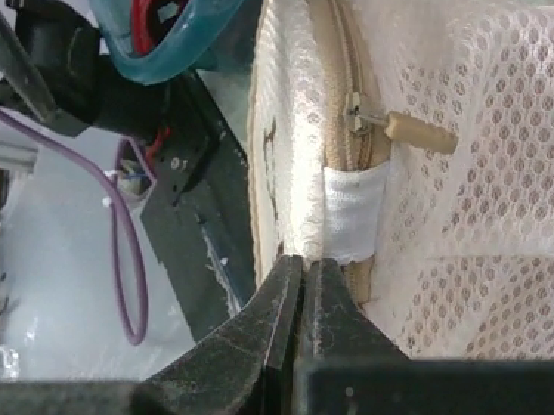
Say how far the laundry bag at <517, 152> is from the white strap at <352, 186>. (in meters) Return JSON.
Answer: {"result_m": 0.045}
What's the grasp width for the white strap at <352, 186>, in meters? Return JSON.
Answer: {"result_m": 0.012}
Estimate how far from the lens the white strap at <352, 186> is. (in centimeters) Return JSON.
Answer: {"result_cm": 14.0}
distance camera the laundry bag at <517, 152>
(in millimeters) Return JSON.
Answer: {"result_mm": 156}
